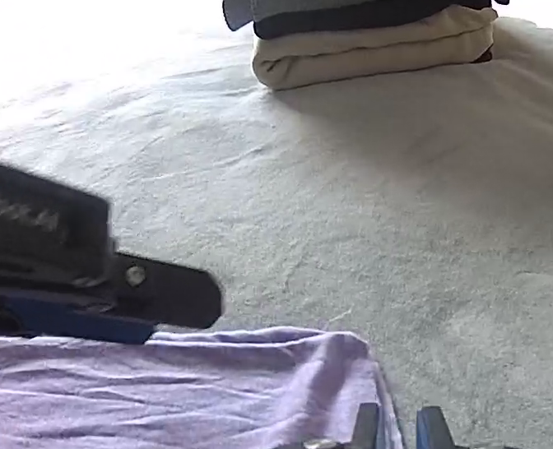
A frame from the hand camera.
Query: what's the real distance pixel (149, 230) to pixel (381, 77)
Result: about 22.4 cm
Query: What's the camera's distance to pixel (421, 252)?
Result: about 26.7 cm
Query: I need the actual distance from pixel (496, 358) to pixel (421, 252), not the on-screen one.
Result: about 7.2 cm
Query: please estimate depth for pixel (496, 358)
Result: about 20.7 cm
